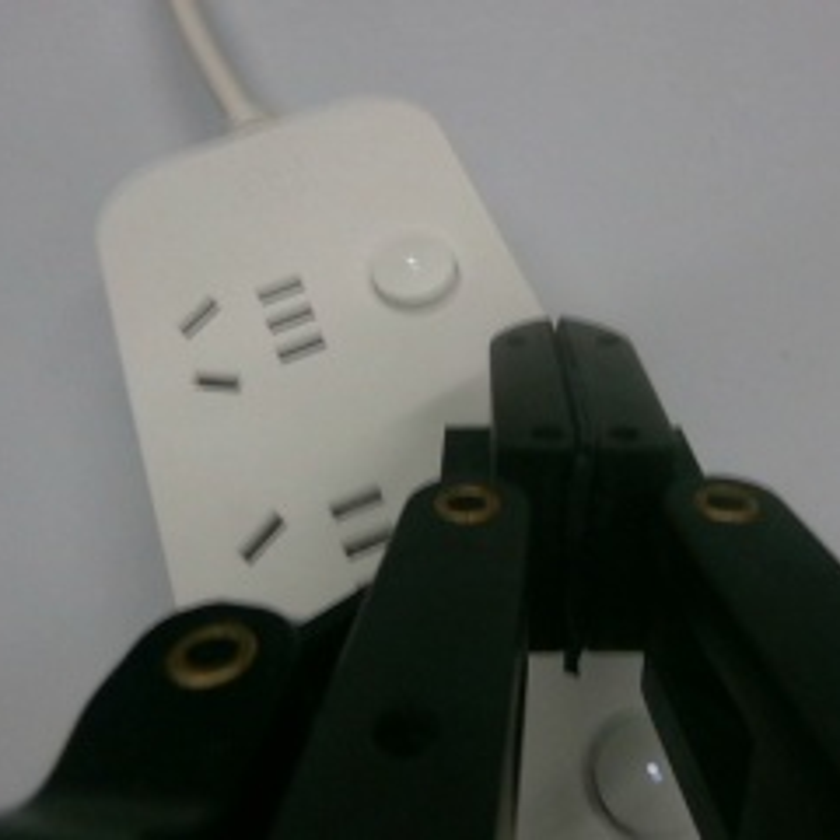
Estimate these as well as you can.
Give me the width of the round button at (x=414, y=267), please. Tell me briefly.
1.4 cm
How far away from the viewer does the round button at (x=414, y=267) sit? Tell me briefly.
12.6 cm from the camera.
